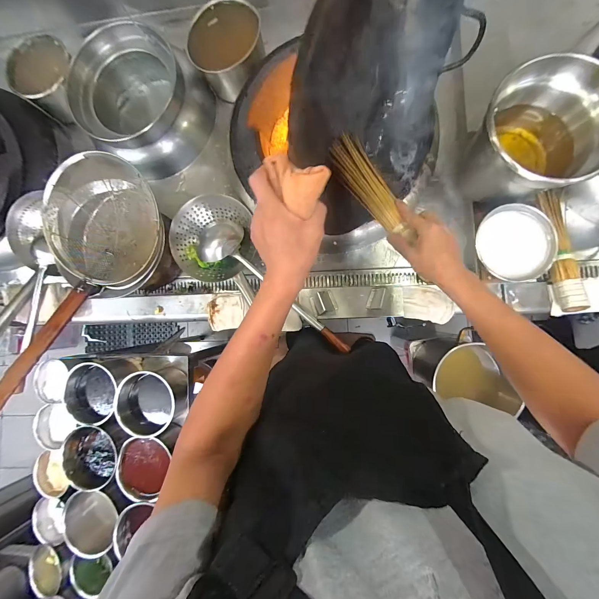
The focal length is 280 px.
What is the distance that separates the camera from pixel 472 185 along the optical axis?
2.183ft

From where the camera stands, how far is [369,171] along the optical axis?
516 mm

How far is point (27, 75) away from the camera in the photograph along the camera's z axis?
0.86m

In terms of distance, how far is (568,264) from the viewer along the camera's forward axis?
2.080 ft

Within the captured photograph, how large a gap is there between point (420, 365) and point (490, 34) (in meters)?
1.03

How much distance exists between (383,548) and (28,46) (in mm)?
1423

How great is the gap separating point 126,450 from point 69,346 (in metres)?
1.38

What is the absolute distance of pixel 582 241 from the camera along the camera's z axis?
0.77m

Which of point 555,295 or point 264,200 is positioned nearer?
point 264,200

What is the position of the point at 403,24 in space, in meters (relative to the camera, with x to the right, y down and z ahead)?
(0.183, -0.482, 0.489)

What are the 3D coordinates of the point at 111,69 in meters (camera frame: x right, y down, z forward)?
(-0.517, -0.635, 0.769)

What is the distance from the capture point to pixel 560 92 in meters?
0.52

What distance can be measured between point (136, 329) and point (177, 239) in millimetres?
1175

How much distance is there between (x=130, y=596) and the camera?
0.655ft

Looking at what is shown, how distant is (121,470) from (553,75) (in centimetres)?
126.7

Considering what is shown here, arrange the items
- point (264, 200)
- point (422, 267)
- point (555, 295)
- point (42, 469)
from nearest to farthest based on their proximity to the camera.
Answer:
point (264, 200) → point (422, 267) → point (555, 295) → point (42, 469)

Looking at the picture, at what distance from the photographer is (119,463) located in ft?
2.35

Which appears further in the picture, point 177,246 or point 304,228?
point 177,246

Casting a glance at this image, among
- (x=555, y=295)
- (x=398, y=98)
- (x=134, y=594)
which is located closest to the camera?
(x=134, y=594)

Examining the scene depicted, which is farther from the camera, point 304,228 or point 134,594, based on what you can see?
point 304,228

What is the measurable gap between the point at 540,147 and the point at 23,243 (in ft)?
4.46

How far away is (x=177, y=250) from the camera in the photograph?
770mm

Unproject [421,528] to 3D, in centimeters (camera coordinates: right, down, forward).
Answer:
(7.5, 14.0, 17.1)
